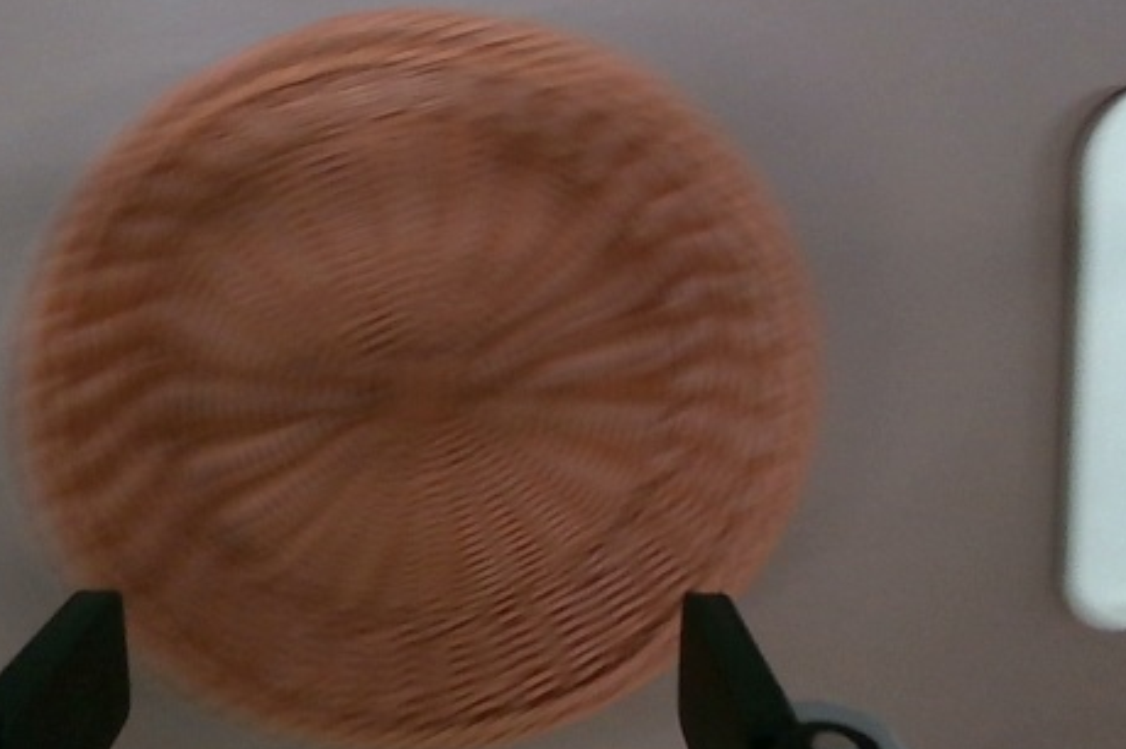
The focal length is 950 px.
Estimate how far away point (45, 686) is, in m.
0.121
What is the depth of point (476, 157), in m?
0.368
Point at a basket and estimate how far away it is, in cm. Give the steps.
Pixel: (414, 368)
Edge pixels: (142, 644), (691, 110)
Size in pixels = sqrt((691 - 142)^2 + (644 - 110)^2) = 766 px
Real size: about 28.7 cm
Depth = focal length * real size / size in pixels = 950 * 28.7 / 766 = 35.6 cm
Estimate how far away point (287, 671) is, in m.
0.391
